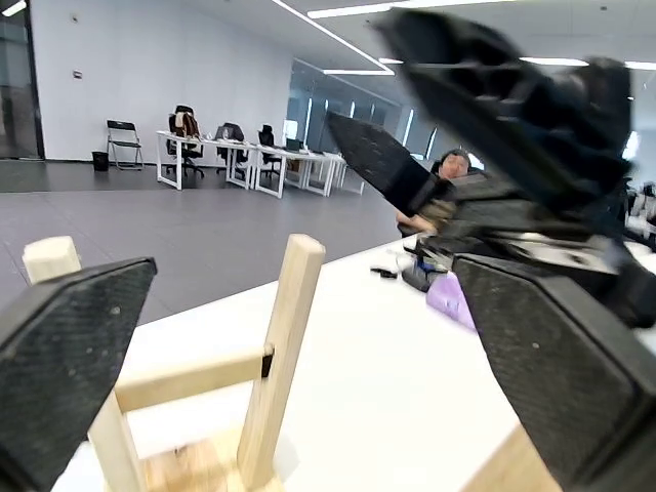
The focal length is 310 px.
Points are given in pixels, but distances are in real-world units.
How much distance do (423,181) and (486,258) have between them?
96mm

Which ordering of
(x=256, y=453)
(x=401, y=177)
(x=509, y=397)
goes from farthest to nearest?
(x=256, y=453)
(x=401, y=177)
(x=509, y=397)

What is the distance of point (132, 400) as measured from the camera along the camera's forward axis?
0.673 feet

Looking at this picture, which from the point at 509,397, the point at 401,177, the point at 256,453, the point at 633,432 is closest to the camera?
the point at 633,432

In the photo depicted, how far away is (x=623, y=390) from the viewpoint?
45 mm

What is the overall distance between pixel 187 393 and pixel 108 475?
72mm

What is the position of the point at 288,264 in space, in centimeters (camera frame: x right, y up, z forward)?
(-2.6, -0.5, 22.5)

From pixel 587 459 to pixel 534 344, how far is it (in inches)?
0.80

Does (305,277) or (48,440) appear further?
(305,277)

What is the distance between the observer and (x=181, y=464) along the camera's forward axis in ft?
0.97

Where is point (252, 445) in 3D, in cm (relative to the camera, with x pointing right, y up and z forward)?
(-6.5, -17.0, 28.2)

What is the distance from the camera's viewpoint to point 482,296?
82 mm

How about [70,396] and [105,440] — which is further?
[105,440]

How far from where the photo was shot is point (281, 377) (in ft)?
0.82

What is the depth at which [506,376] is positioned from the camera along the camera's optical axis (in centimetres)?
7.4

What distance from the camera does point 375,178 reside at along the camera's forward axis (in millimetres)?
166

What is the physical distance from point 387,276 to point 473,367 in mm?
394

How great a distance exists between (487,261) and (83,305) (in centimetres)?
9.6

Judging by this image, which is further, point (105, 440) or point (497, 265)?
point (105, 440)

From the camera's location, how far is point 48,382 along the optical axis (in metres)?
0.06

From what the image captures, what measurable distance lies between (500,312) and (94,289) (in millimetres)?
95

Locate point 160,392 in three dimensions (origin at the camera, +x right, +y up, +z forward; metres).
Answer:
(-0.112, -0.092, 0.213)

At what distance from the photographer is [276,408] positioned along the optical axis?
262 millimetres
